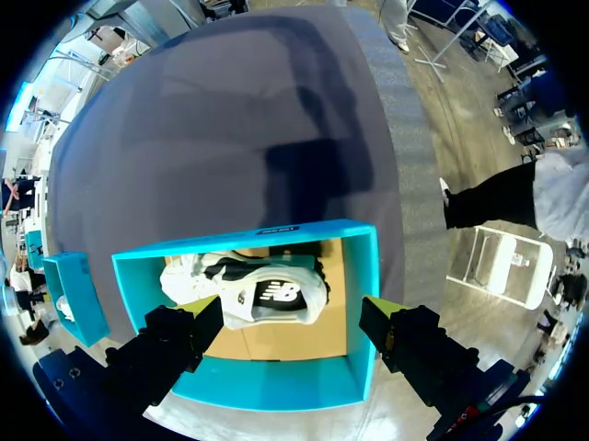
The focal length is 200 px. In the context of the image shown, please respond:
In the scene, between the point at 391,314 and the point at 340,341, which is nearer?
the point at 391,314

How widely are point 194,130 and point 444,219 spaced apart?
0.547m

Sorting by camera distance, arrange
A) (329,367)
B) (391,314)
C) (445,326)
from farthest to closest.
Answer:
(445,326) → (329,367) → (391,314)

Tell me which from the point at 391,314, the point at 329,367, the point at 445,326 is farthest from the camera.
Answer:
the point at 445,326

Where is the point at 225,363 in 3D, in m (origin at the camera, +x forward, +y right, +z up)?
(0.337, -0.150, -0.310)

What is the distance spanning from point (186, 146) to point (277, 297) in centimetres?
33.0

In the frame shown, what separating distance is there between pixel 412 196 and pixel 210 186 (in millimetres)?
381

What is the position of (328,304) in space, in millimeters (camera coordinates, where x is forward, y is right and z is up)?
(334, 65, -147)

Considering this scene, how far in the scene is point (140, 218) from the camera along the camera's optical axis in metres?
0.338

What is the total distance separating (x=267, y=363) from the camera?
34.1 cm

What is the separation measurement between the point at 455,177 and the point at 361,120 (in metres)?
1.286

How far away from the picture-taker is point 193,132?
1.056 feet

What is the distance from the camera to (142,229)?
1.113ft

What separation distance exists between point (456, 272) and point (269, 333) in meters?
1.485

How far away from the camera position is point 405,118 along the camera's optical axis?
310 millimetres

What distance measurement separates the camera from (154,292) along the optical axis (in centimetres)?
29.2

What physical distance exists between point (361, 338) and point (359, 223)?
177 millimetres

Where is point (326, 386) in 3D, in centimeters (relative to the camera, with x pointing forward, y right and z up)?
(25.9, 6.0, -29.2)

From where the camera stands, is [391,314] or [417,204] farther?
[417,204]

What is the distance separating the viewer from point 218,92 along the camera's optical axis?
31.4 cm

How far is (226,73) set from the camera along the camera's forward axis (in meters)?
0.310

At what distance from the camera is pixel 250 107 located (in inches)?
12.45

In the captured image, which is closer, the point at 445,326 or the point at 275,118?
the point at 275,118
